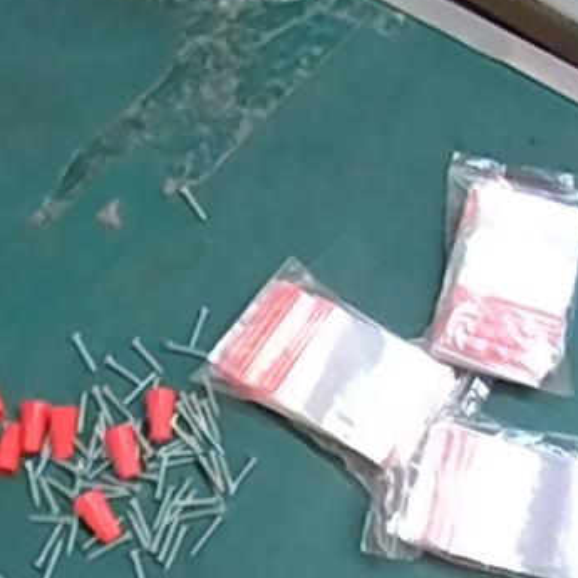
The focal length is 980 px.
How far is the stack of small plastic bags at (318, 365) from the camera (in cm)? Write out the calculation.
Endpoints: (237, 316), (419, 442)
Actual size ~ 9.9 cm
Size in the image = sqrt((419 - 237)**2 + (442 - 316)**2) = 221 px
Distance from the camera = focal length * actual size / size in the image = 980 * 9.9 / 221 = 43.9 cm
